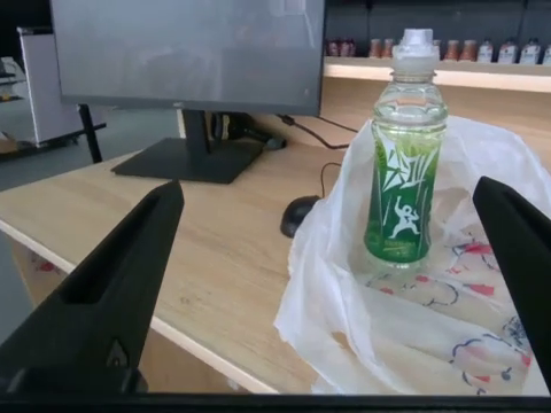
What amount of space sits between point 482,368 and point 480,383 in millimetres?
17

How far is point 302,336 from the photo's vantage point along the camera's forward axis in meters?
0.296

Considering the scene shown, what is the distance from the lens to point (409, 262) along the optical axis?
38.9 centimetres

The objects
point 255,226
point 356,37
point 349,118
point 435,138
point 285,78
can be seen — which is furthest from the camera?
point 356,37

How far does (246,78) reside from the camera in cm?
63.3

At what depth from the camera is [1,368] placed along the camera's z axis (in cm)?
6.3

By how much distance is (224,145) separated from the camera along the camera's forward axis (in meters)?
0.788

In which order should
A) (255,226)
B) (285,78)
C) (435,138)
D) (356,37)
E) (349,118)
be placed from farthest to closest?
(356,37) > (349,118) > (285,78) > (255,226) > (435,138)

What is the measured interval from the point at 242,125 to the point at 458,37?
154.9 centimetres

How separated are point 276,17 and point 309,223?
0.356m

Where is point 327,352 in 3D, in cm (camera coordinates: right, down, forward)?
(4.0, 11.2, 28.5)

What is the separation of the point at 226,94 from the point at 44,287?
483 millimetres

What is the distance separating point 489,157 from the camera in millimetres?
395

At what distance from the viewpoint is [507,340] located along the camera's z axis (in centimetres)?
30.1

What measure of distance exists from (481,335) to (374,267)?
12.1 centimetres

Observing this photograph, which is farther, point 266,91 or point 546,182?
point 266,91

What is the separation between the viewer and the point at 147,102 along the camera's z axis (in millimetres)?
701

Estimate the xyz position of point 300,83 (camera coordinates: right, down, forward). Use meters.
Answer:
(0.041, -0.199, 0.606)

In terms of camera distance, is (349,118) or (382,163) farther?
(349,118)

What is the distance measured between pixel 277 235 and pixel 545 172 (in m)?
0.312

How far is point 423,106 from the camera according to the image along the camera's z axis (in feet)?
1.045

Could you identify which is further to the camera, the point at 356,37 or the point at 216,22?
the point at 356,37

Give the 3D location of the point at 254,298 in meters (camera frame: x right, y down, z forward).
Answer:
(-0.021, 0.093, 0.382)
